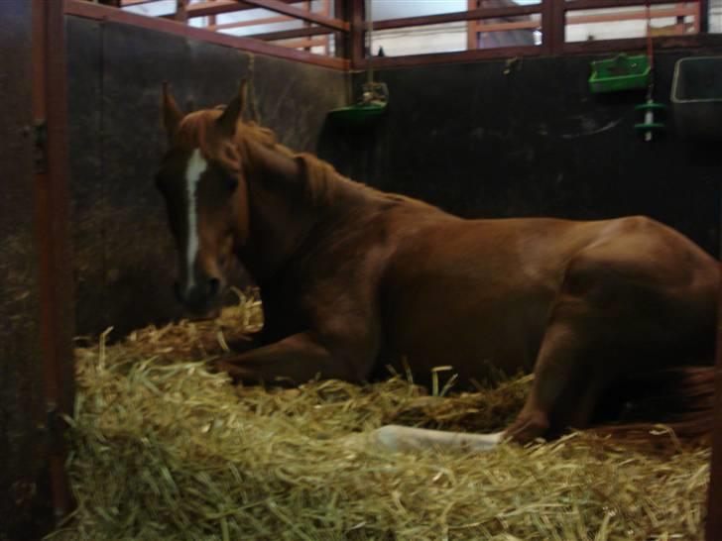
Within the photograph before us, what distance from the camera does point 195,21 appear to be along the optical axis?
10.5 m

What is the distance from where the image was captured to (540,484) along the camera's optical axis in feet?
6.08

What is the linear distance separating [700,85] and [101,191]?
9.26 ft

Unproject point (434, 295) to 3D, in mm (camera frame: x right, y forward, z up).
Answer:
(266, 2904, -91)

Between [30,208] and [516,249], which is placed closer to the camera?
[30,208]

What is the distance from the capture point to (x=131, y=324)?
3.45 m

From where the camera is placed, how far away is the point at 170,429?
2.14 meters

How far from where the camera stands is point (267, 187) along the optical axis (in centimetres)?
321

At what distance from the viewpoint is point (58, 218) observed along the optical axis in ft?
6.95

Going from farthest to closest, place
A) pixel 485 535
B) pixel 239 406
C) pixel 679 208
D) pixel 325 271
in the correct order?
pixel 679 208 → pixel 325 271 → pixel 239 406 → pixel 485 535

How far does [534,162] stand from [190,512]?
3.03m

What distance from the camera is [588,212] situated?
4262mm

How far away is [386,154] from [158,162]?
1.61 metres

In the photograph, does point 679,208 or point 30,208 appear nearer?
point 30,208

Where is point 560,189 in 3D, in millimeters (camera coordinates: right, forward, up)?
(1070, 4328, 433)

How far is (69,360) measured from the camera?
219 cm

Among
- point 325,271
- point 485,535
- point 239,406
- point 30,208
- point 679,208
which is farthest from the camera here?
point 679,208

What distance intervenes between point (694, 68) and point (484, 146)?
1.14 meters

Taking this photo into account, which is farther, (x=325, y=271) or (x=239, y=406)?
(x=325, y=271)

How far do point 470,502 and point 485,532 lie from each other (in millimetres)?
94

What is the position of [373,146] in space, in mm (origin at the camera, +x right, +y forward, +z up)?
(74, 4812, 741)

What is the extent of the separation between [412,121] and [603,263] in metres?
2.46

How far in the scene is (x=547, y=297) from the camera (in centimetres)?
263
